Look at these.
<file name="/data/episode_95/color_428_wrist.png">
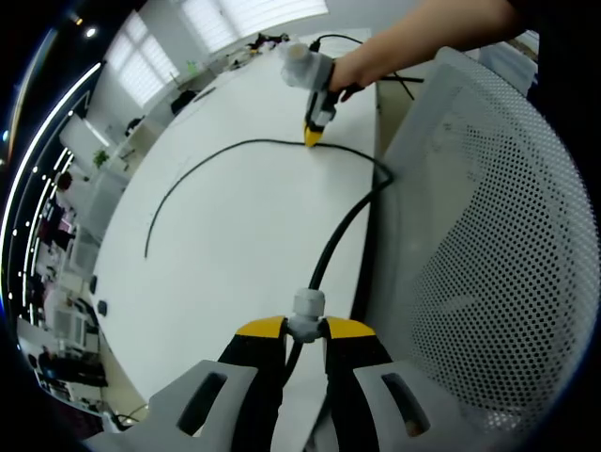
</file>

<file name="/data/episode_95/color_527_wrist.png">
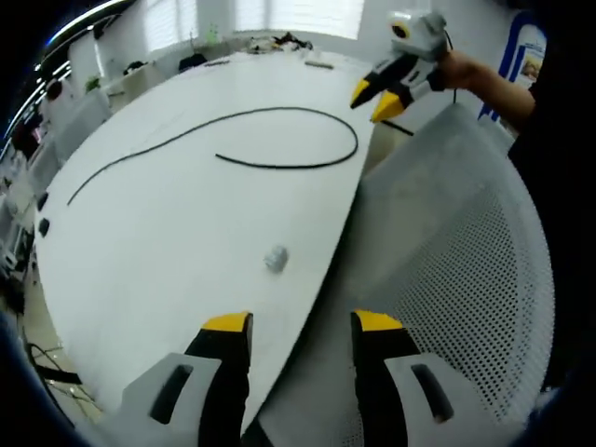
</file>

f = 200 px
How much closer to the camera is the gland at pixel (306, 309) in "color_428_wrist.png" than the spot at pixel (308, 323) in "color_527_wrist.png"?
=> 13.3 centimetres
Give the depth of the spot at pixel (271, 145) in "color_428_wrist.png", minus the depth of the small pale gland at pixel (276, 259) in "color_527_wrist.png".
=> 15.9 centimetres
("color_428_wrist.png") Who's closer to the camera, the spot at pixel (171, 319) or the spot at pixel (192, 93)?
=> The spot at pixel (171, 319)
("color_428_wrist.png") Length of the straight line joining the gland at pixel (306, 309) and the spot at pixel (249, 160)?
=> 39.0 centimetres
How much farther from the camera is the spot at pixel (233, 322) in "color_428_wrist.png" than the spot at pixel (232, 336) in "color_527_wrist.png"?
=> 19.3 centimetres
